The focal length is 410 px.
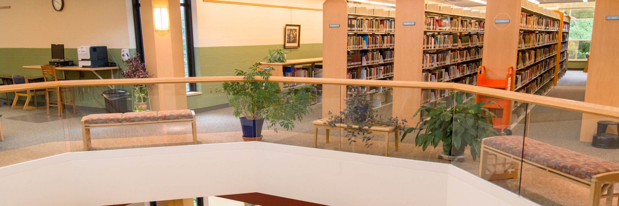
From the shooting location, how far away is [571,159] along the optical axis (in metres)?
3.05

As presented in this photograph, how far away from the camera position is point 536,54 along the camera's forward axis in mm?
9359

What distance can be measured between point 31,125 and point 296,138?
2.89 metres

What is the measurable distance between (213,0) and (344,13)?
9.50 ft

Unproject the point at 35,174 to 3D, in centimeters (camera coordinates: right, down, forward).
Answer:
(-297, 77, 445)

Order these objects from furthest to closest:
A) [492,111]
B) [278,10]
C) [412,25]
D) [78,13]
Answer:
[278,10] → [78,13] → [412,25] → [492,111]

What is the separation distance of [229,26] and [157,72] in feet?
6.75

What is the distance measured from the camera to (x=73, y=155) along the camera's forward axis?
4668 millimetres

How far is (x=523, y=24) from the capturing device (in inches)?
301

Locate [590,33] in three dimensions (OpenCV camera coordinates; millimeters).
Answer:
(11603, -2888, 16953)

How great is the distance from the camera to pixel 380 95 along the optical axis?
14.4 feet

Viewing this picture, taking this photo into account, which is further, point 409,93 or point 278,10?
point 278,10

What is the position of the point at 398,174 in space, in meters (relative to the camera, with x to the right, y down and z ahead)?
(0.94, 0.76, 4.35)

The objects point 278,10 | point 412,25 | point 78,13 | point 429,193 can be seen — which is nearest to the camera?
point 429,193

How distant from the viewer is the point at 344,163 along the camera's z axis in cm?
461

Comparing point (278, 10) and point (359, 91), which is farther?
point (278, 10)

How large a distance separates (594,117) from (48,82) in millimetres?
5053

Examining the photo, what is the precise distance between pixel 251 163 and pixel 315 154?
2.85 feet

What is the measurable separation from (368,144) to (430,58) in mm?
3677

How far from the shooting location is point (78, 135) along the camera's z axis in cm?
466

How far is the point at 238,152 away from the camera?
16.5ft

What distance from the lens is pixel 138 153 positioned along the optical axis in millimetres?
4863
